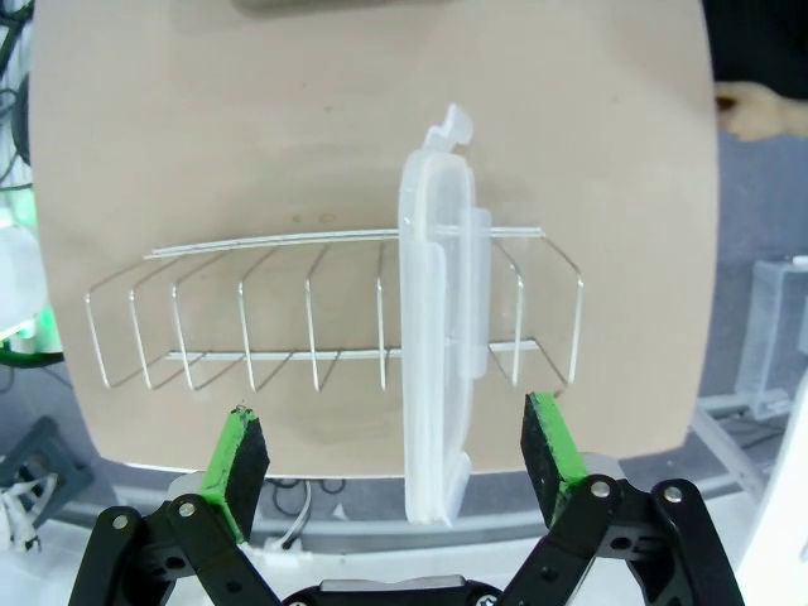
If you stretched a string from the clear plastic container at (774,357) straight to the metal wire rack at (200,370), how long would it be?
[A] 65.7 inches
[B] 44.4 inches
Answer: [A] 65.7 inches
